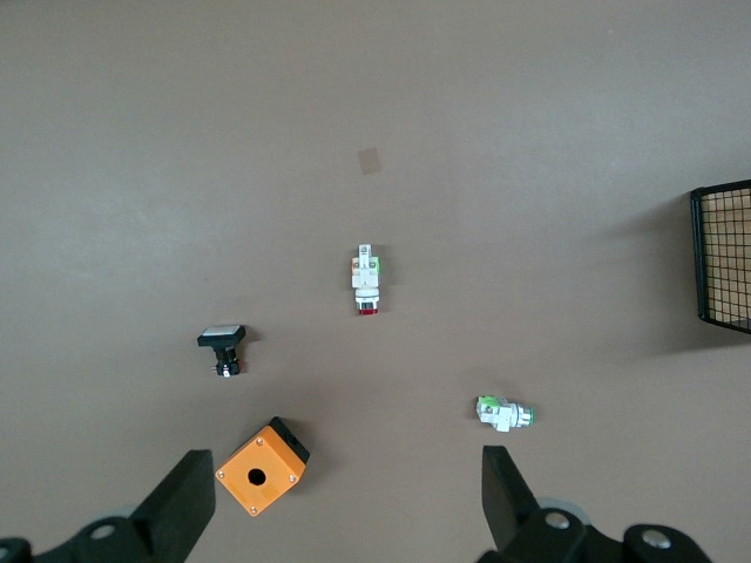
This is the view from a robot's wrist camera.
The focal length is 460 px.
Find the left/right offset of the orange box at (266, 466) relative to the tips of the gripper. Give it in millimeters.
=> 121 mm left
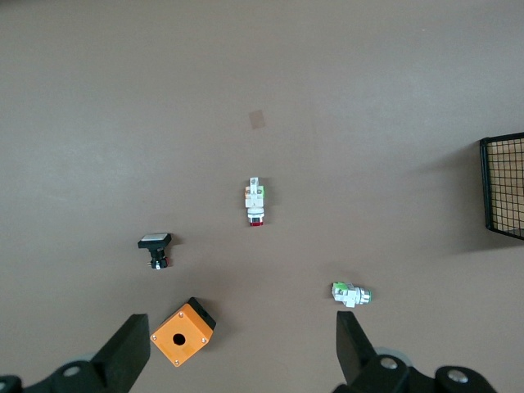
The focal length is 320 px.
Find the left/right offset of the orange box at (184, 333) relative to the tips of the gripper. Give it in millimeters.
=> 124 mm left
